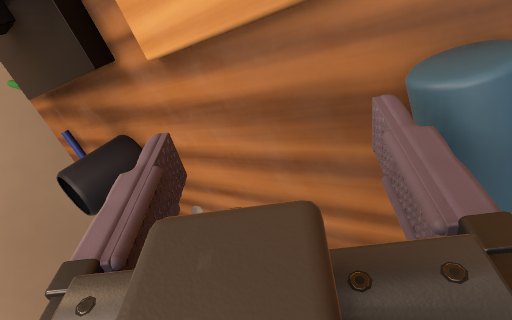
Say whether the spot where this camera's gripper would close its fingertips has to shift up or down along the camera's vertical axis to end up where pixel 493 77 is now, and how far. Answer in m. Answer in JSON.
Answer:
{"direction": "up", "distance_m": 0.024}

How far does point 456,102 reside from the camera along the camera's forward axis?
14.3cm

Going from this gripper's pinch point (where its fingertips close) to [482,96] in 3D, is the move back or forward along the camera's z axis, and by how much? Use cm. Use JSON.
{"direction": "back", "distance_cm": 2.1}

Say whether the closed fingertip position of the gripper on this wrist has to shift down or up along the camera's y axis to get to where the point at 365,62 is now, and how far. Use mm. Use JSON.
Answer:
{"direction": "up", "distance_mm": 54}

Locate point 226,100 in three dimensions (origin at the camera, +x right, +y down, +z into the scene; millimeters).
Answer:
(-29, -58, 317)

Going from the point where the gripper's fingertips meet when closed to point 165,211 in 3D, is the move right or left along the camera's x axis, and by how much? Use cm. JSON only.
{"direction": "left", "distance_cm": 4.7}

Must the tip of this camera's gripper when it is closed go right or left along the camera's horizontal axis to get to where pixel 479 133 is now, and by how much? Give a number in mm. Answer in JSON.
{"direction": "right", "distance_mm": 93}

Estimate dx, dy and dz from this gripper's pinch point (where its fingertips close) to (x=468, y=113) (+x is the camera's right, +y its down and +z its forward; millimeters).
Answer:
(86, -11, -15)

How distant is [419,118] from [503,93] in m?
0.04

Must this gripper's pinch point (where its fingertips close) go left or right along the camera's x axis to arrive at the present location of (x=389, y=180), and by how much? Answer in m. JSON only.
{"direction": "right", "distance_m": 0.047}

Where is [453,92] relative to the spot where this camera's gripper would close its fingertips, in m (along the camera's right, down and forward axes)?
(0.079, -0.020, -0.017)

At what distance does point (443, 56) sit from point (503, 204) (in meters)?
0.08

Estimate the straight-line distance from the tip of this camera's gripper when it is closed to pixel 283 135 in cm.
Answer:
14.1

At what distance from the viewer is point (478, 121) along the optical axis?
0.469 ft

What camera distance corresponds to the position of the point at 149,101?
0.41 metres

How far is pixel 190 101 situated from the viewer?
1.161 ft

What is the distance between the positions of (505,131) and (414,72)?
49mm

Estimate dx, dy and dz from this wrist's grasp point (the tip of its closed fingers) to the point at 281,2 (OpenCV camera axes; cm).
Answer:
(0.9, -9.1, 5.0)

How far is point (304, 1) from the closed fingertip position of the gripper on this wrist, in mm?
102

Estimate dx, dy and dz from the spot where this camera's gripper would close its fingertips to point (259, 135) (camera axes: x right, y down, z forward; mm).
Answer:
(-4, -14, 159)
